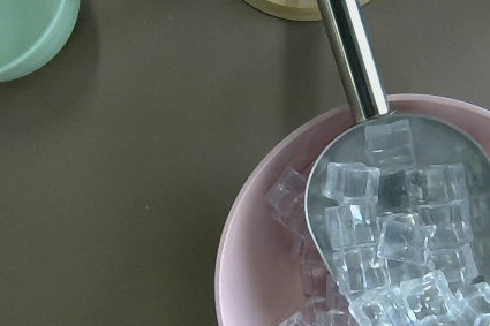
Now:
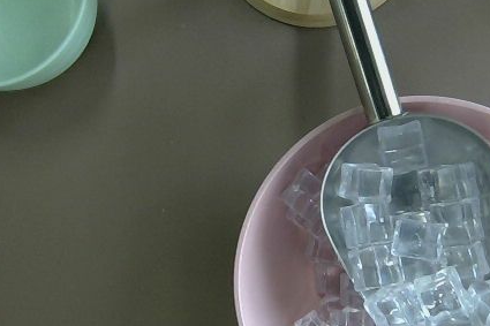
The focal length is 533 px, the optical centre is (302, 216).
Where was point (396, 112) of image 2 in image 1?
[383, 111]
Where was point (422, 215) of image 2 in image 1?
[410, 217]
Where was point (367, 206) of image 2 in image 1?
[353, 207]
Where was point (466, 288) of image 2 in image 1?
[453, 292]
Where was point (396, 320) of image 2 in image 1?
[380, 325]
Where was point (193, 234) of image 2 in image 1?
[177, 232]
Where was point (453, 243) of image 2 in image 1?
[441, 246]
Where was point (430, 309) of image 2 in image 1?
[416, 313]
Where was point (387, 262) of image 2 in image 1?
[373, 264]
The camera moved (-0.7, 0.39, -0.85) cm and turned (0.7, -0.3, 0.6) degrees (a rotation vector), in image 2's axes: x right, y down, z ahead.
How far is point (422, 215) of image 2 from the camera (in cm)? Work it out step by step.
Same point in image 1: (410, 217)
Lens distortion: small
With the camera's turn undone = (410, 217) rotated by (-0.7, 0.3, -0.6) degrees = (413, 222)
Disparity in x = 413 - 422 = -9 px, too small to triangulate
Depth by eye ~ 29.2 cm
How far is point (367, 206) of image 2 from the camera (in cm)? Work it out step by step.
Same point in image 1: (353, 207)
Lens distortion: small
With the camera's turn undone = (353, 207) rotated by (-0.7, 0.3, -0.6) degrees = (356, 213)
Disparity in x = 356 - 367 = -11 px
Pixels from centre = 356 - 302 = 54 px
Depth = (focal length * move right - pixels from centre * move ahead) / disparity = (533 * (-0.7) - 54 * (-0.85)) / (-11) = (-373.1 - (-45.9)) / (-11) = -327.2 / (-11) = 29.7 cm
